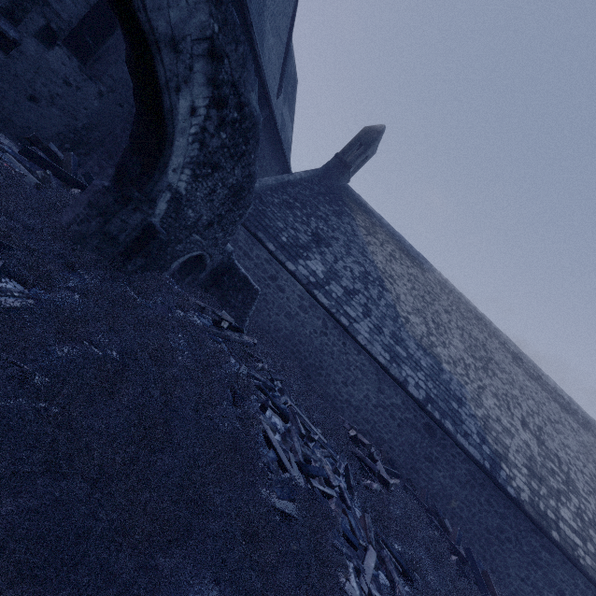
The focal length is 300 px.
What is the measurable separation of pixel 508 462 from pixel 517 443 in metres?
1.31

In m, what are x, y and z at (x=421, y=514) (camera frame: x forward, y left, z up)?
(9.06, -3.76, -6.57)

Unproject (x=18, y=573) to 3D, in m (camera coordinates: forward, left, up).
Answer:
(1.70, 1.59, -1.57)

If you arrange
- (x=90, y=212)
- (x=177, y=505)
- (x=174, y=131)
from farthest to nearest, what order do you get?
(x=90, y=212), (x=174, y=131), (x=177, y=505)

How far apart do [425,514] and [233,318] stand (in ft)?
29.3

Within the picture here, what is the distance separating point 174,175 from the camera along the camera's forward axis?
555cm

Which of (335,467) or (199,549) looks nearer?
(199,549)

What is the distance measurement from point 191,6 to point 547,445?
1890cm

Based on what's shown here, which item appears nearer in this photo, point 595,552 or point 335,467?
point 335,467

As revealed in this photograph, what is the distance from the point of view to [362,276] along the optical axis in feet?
45.6

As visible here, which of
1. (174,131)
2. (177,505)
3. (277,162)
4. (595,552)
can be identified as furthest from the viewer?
(277,162)

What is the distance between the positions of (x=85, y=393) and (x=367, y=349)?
983 centimetres

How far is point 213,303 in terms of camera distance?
364 inches

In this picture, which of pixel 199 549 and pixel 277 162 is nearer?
pixel 199 549

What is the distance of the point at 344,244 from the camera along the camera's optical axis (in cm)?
1469

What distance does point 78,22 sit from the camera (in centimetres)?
683

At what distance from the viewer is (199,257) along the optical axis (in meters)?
8.73

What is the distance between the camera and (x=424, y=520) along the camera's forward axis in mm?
9274

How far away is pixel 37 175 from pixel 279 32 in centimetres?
1109

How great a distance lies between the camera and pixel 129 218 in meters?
5.55

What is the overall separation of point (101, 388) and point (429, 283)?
53.7ft

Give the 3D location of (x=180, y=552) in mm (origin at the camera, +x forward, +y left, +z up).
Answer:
(2728, 1068, -2325)

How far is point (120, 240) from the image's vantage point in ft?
19.0
